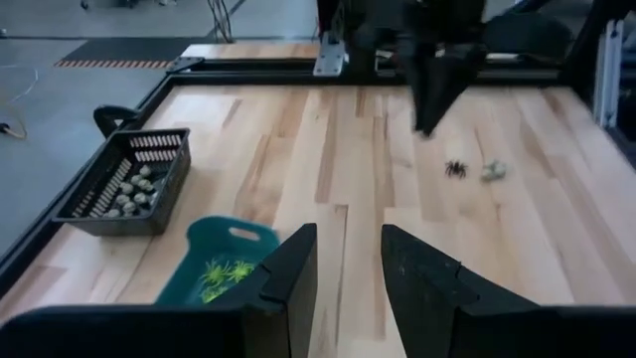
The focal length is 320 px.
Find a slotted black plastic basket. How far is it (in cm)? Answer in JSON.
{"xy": [135, 148], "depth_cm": 45.8}
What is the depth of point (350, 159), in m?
0.455
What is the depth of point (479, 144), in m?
0.458
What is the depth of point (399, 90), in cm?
56.4
